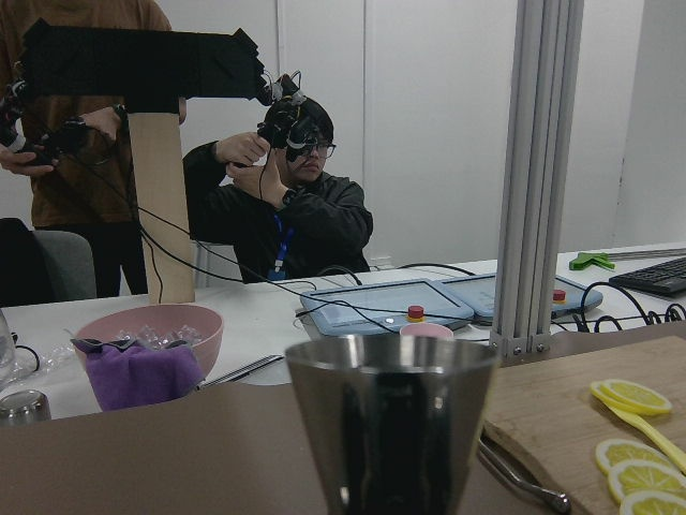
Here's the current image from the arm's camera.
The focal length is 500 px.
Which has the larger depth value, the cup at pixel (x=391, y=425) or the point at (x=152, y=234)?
point at (x=152, y=234)

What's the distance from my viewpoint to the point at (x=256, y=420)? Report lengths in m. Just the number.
0.46

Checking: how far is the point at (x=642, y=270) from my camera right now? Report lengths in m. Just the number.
1.22

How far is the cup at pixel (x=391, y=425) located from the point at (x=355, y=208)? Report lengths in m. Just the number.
1.28

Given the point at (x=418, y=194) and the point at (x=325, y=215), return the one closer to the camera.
point at (x=325, y=215)

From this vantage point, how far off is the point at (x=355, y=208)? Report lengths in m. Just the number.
1.40

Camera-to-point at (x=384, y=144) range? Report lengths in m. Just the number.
2.58

